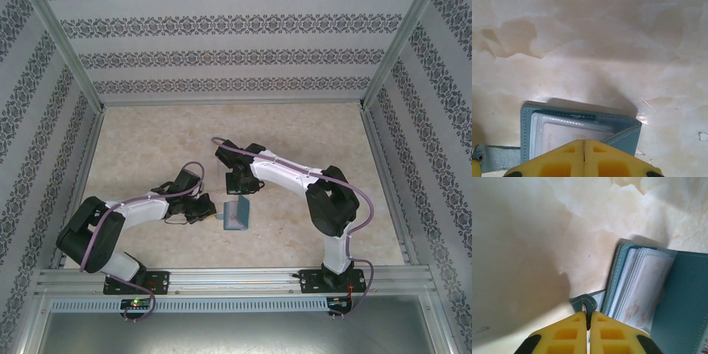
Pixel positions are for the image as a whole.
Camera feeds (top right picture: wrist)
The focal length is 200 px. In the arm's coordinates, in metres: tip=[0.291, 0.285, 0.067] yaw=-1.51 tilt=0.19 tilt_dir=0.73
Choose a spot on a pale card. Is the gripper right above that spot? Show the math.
Pale card: at (561, 134)
Spot straight below the gripper: (593, 99)
Offset right in the image ≈ -0.024 m
Offset up in the image ≈ -0.027 m
Image right, in the arm's axes = (cos(yaw), sin(yaw)) = (cos(-1.51), sin(-1.51)) = (0.061, -0.998)
Image up, in the arm's axes = (-sin(yaw), cos(yaw)) = (0.998, 0.061)
Move = offset right · image right + offset up · image up = -0.024 · (0.061, -0.998) + (-0.027) · (0.998, 0.061) = (-0.028, 0.022) m
New position = tip + move = (0.291, 0.285) + (-0.028, 0.022) = (0.263, 0.307) m
Length of the move = √((-0.028)² + 0.022²) = 0.036 m
Lined up (within 0.02 m)? 0.036 ≥ 0.02, so no
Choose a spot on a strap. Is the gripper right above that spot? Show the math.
Strap: at (497, 158)
Spot straight below the gripper: (593, 99)
Offset right in the image ≈ -0.077 m
Offset up in the image ≈ -0.053 m
Image right, in the arm's axes = (cos(yaw), sin(yaw)) = (cos(-1.51), sin(-1.51)) = (0.061, -0.998)
Image up, in the arm's axes = (-sin(yaw), cos(yaw)) = (0.998, 0.061)
Move = offset right · image right + offset up · image up = -0.077 · (0.061, -0.998) + (-0.053) · (0.998, 0.061) = (-0.058, 0.074) m
New position = tip + move = (0.291, 0.285) + (-0.058, 0.074) = (0.233, 0.359) m
Length of the move = √((-0.058)² + 0.074²) = 0.094 m
Lined up (within 0.02 m)? 0.094 ≥ 0.02, so no
